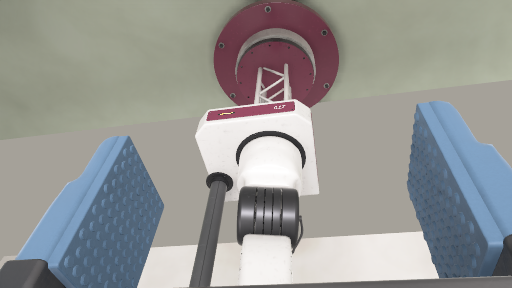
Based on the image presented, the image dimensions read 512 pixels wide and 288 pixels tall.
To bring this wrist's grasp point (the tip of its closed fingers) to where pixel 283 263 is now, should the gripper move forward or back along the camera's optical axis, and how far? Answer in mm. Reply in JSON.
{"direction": "forward", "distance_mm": 650}

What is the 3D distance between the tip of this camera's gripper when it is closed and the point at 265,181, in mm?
838

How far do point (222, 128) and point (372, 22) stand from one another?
0.886 m

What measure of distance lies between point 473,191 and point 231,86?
5.438ft

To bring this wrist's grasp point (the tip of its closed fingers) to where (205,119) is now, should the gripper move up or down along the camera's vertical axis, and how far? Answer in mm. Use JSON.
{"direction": "up", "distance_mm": 78}

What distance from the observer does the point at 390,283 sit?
0.062 m

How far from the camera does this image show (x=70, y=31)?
5.352 ft

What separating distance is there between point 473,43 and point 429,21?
230 millimetres

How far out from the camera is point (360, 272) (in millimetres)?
2214

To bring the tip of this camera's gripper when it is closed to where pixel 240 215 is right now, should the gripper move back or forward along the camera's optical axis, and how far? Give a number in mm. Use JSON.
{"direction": "forward", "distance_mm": 734}

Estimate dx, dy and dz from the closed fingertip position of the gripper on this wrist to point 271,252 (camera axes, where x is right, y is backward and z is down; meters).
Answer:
(0.029, -0.673, 0.234)

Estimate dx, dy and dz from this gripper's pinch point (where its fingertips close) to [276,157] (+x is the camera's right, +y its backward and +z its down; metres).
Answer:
(0.050, -0.854, 0.030)

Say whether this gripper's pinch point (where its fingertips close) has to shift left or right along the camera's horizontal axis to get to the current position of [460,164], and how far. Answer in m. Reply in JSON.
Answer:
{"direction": "right", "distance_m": 0.044}

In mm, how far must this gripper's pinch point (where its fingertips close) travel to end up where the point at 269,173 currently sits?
844

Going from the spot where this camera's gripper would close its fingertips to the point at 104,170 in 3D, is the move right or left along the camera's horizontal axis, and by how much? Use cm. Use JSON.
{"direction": "left", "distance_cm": 5.3}

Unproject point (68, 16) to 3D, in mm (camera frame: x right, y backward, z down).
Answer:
(-820, -1588, -558)

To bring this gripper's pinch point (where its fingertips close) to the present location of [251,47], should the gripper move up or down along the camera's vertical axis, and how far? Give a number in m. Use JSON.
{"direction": "up", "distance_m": 0.397}

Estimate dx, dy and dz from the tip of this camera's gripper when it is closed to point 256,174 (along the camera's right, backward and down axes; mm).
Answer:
(-4, -840, 75)

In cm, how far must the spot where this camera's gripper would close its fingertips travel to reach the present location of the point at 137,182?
4.9

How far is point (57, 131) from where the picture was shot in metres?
2.008
